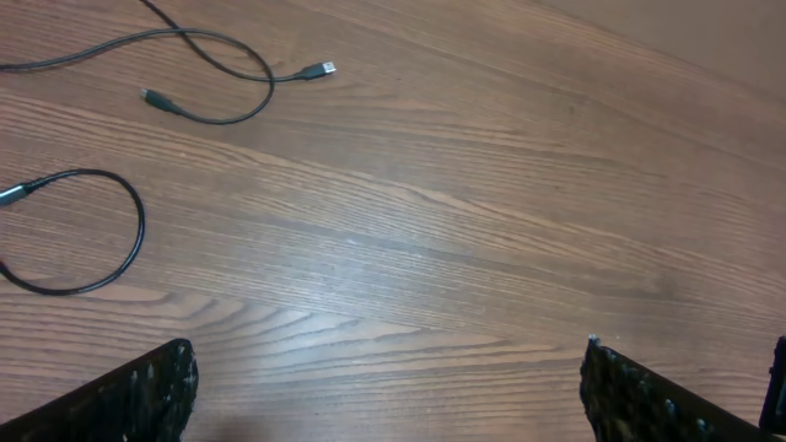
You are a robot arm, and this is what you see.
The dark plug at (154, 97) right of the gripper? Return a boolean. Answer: False
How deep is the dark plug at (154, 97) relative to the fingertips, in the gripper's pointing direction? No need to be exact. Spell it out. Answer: Thirty-five centimetres.
